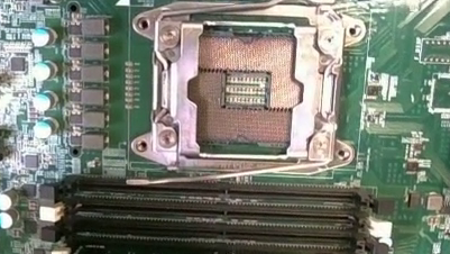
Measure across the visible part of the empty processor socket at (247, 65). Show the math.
Actual size ≈ 7.3 cm
Endpoints: (245, 167), (249, 3)
Apparent size = √((249 - 245)² + (167 - 3)²) = 164 px
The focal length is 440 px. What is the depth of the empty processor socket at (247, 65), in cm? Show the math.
Distance = focal length · actual size / apparent size = 440 · 7.3 / 164 = 19.6 cm
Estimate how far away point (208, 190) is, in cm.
20.8
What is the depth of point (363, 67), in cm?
19.7
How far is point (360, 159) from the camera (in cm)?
20.4
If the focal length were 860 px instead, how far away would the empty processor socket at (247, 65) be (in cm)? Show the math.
Distance = focal length · actual size / apparent size = 860 · 7.3 / 164 = 38.3 cm
